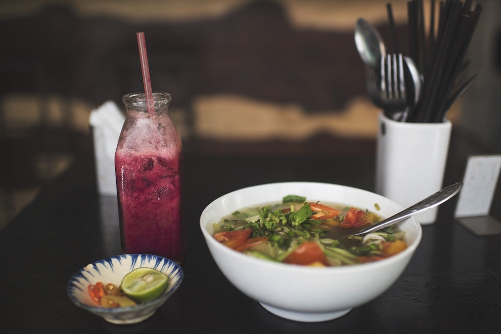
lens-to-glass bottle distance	68.4 centimetres
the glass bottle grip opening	5.9 centimetres
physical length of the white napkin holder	11.5 centimetres
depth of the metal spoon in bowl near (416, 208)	66.7 centimetres
